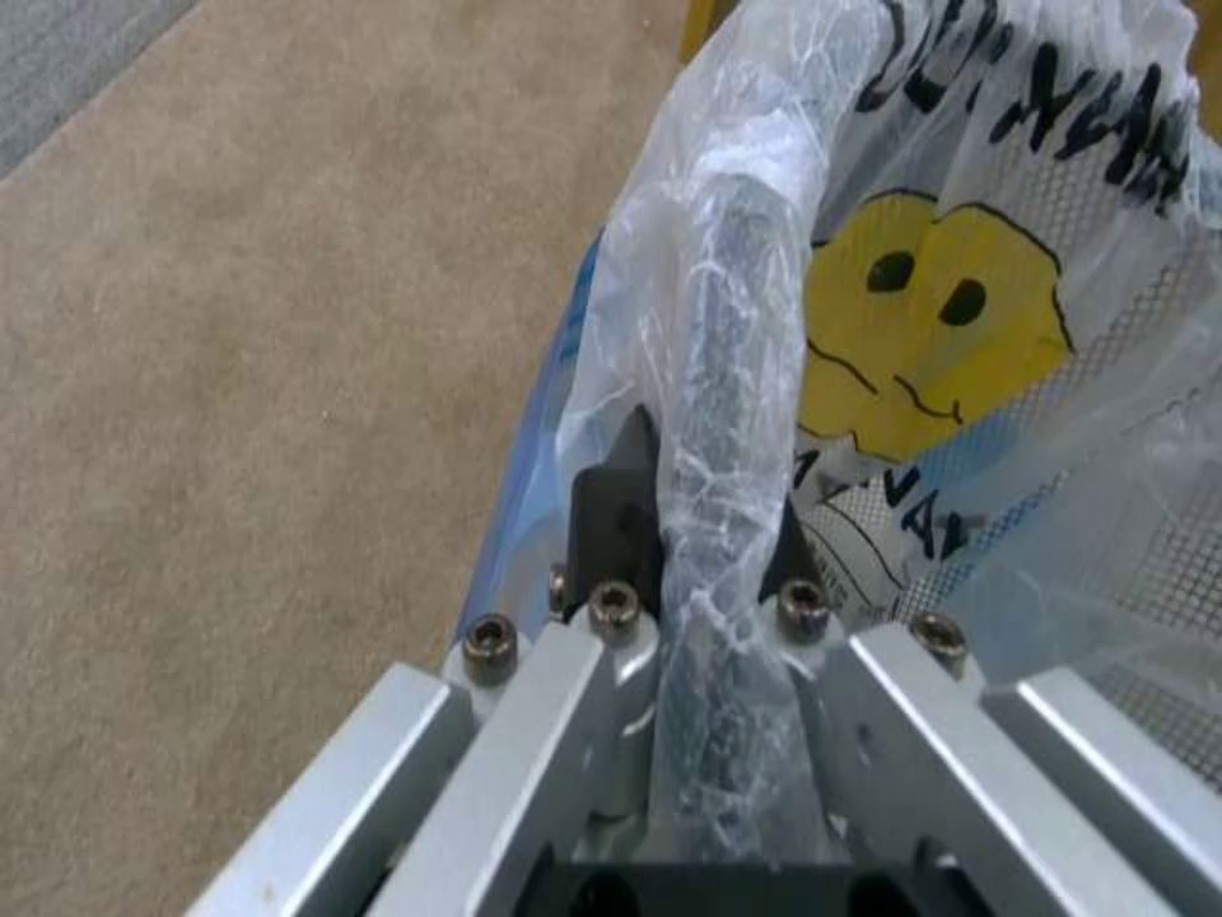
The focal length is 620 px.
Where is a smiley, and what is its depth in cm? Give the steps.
Position in the image: (936, 320)
Opposite edges: (932, 445), (942, 216)
Size in pixels = sqrt((942 - 932)^2 + (445 - 216)^2) = 229 px
True size: about 6.8 cm
Distance = focal length * true size / size in pixels = 620 * 6.8 / 229 = 18.4 cm
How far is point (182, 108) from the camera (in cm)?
62.9
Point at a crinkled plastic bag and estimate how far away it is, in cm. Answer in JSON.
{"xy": [905, 227], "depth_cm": 17.5}
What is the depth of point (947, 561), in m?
0.234
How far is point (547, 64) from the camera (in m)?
0.763
